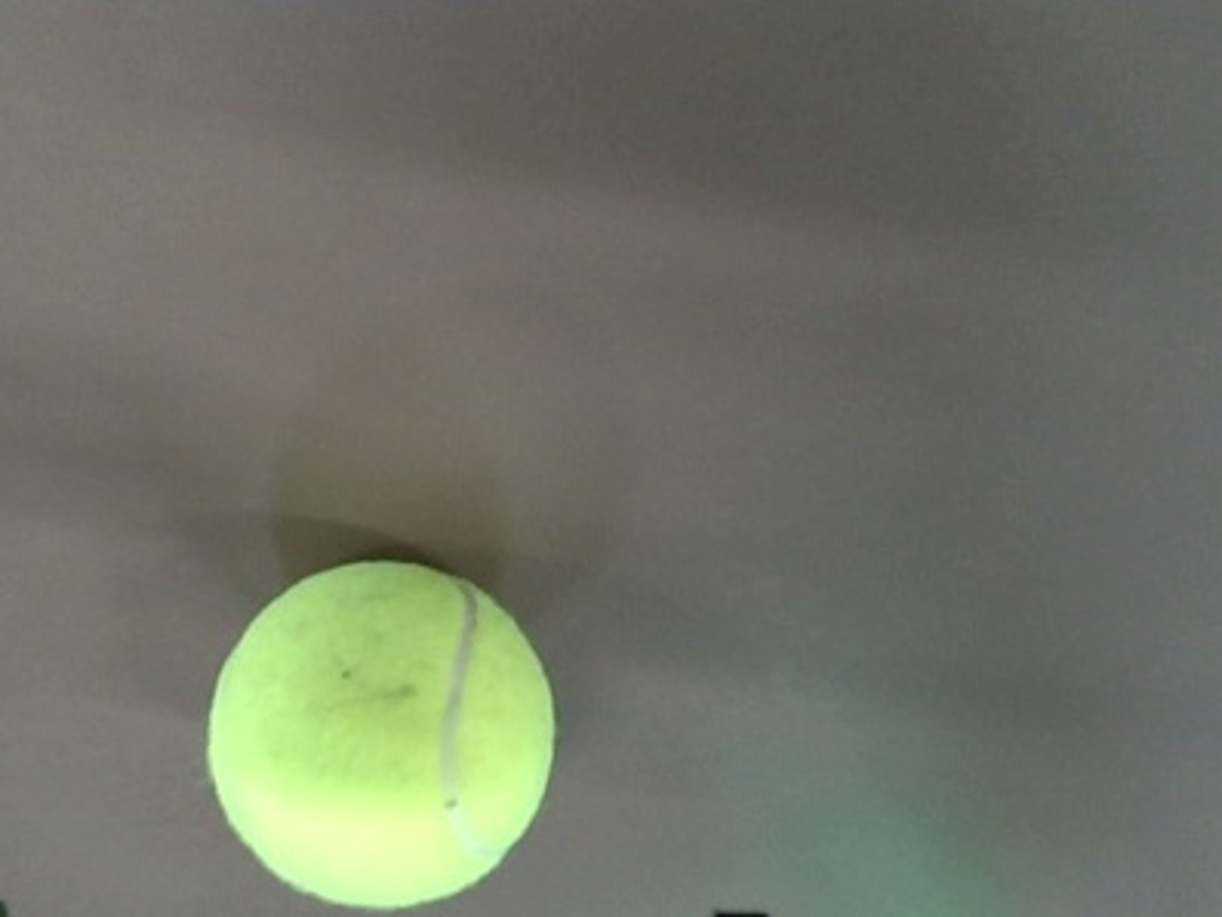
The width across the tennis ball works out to 0.063 m.
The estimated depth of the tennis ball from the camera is 0.206 m.
